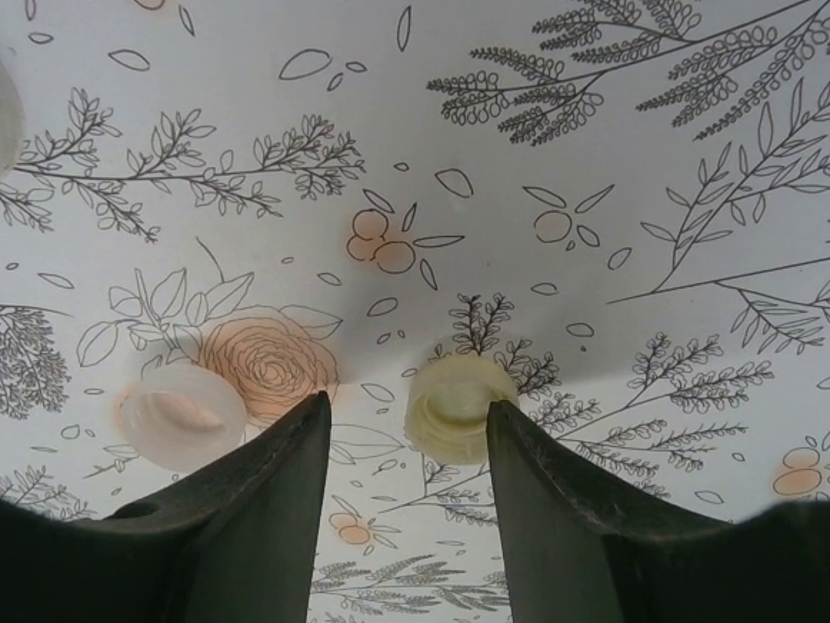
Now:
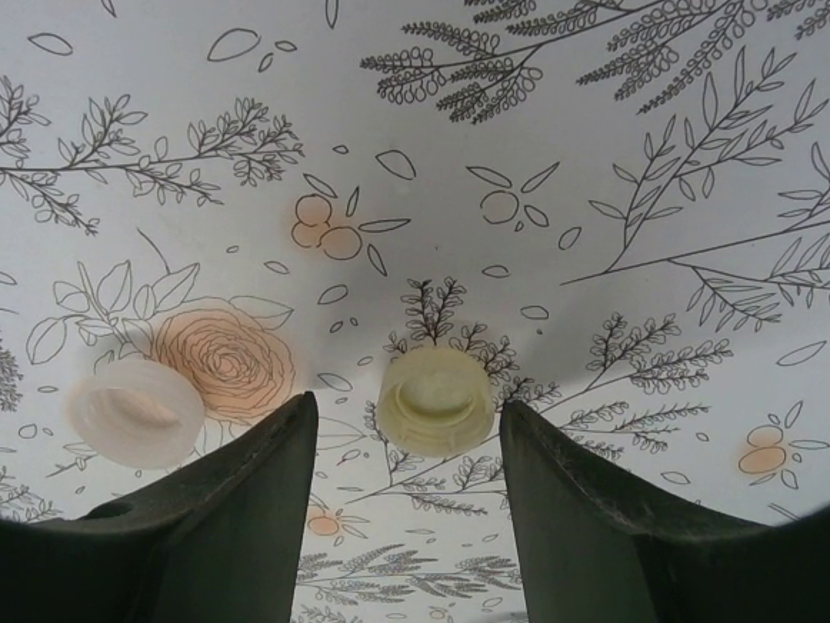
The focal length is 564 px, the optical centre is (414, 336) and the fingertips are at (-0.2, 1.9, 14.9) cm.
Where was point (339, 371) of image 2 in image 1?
[382, 382]
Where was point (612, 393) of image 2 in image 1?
[651, 411]
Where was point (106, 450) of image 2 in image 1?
[148, 453]
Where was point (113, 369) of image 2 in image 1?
[160, 373]
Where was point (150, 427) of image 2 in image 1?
[192, 432]
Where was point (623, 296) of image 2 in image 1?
[668, 316]
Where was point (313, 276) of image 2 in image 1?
[365, 288]
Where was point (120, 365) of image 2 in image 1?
[167, 369]
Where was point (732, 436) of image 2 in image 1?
[768, 457]
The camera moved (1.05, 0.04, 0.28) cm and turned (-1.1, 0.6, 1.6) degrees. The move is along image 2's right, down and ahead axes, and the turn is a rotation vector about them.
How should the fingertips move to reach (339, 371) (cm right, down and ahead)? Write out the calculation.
Match in image 1: (382, 382)
Lens distortion: small
Corrected for the turn = (382, 382) rotated by (1.1, -0.6, -1.6) degrees = (377, 372)
Disparity in x = 377 - 339 = 38 px
Pixels from centre = 377 - 414 = -37 px
Depth = (focal length * move right - pixels from centre * move ahead) / disparity = (564 * 1.05 - (-37) * 0.28) / 38 = (592.2 - (-10.36)) / 38 = 602.56 / 38 = 15.9 cm
Right of the camera = (x - centre x) * depth / focal length = (339 - 414) * 15.9 / 564 = -2.1 cm
Down from the camera = (y - centre y) * depth / focal length = (371 - 336) * 15.9 / 564 = 1.0 cm
From the fingertips = (right, down, depth) - fingertips = (-2.1, 1.0, 15.9) - (-0.2, 1.9, 14.9) = (-1.9, -0.9, 1.0) cm
Would the fingertips close on that exact spot? maybe
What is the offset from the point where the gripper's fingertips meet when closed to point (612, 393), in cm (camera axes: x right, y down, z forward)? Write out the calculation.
Match in image 1: (651, 411)
Lens distortion: small
Corrected for the turn = (651, 411) rotated by (1.1, -0.6, -1.6) degrees = (645, 393)
Disparity in x = 645 - 612 = 33 px
Pixels from centre = 645 - 414 = 231 px
Depth = (focal length * move right - pixels from centre * move ahead) / disparity = (564 * 1.05 - 231 * 0.28) / 33 = (592.2 - 64.68) / 33 = 527.52 / 33 = 16.0 cm
Right of the camera = (x - centre x) * depth / focal length = (612 - 414) * 16.0 / 564 = 5.6 cm
Down from the camera = (y - centre y) * depth / focal length = (393 - 336) * 16.0 / 564 = 1.6 cm
From the fingertips = (right, down, depth) - fingertips = (5.6, 1.6, 16.0) - (-0.2, 1.9, 14.9) = (5.8, -0.3, 1.1) cm
Would the fingertips close on that exact spot? no
